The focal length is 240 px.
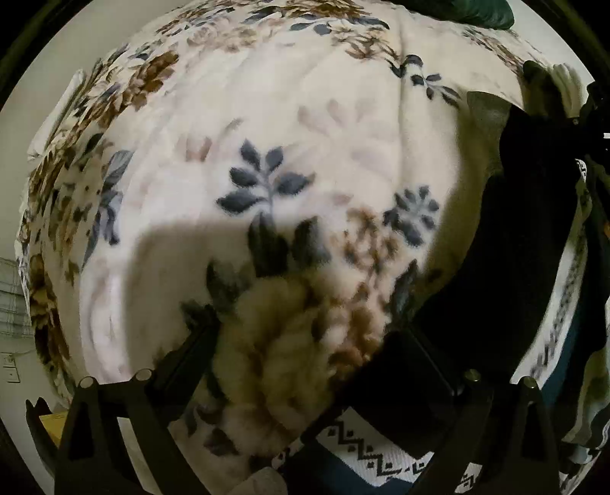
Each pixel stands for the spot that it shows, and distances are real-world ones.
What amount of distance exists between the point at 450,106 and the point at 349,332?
0.622 feet

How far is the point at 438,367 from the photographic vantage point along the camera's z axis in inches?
2.80

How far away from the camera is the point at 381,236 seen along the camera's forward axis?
0.116m

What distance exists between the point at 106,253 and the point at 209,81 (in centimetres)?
17.2

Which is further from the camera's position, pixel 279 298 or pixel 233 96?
pixel 233 96

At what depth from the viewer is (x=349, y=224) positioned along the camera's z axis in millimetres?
118

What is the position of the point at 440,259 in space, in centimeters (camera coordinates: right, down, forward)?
(7.2, 0.0, 11.2)

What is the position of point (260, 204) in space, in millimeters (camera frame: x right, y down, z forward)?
(-25, -29, 123)

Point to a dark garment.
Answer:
[526, 248]

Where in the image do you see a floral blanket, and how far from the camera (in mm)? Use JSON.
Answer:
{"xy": [267, 133], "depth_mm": 133}

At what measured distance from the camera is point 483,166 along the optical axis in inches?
4.78

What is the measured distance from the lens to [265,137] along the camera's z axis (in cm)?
13.3

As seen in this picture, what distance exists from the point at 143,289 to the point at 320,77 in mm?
198

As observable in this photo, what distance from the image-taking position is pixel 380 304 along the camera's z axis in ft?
0.357

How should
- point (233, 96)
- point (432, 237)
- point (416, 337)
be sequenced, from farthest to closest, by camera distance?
point (233, 96) → point (432, 237) → point (416, 337)

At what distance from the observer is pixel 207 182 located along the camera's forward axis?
0.128m

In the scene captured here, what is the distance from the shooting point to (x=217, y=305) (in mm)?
112

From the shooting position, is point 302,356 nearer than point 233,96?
Yes

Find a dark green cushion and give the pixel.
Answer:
(476, 11)

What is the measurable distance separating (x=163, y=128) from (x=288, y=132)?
0.112 m
